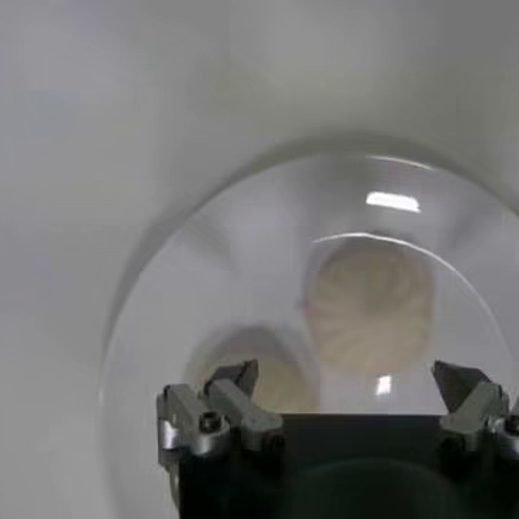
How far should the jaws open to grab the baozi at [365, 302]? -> ~3.4 inches
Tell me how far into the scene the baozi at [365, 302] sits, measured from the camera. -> ~12.1 inches
